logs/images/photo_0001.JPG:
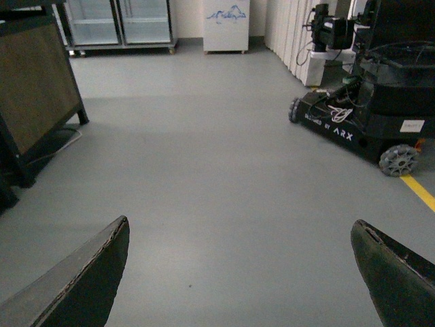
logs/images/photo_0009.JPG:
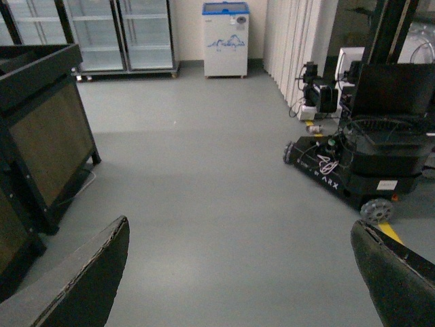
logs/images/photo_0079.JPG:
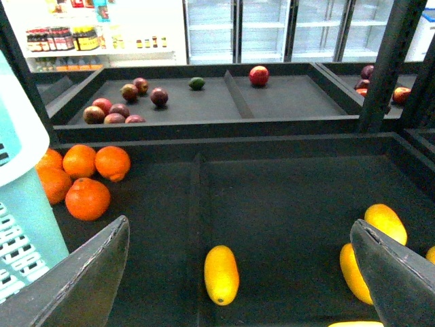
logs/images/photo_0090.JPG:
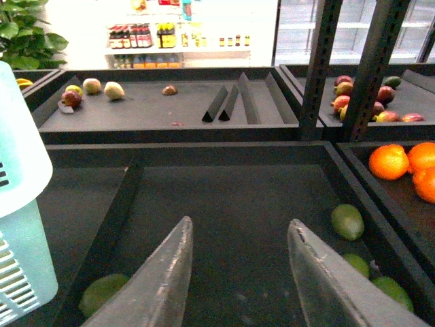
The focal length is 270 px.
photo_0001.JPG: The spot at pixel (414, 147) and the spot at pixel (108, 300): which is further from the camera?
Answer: The spot at pixel (414, 147).
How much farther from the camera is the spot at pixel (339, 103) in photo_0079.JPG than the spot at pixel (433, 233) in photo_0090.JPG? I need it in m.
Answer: 0.575 m.
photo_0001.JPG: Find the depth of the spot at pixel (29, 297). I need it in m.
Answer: 0.062 m.
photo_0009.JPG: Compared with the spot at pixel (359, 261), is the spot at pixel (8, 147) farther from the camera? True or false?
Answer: True.
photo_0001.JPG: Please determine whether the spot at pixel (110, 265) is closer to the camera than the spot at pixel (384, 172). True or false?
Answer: True.
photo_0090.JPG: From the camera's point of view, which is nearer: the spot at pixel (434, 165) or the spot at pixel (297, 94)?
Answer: The spot at pixel (434, 165).
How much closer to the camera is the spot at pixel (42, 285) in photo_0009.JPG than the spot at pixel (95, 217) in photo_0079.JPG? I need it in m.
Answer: 0.567 m.
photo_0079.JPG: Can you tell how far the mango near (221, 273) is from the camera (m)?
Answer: 0.469 m.
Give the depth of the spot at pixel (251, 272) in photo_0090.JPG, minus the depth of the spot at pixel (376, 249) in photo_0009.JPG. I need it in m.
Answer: 0.453 m.
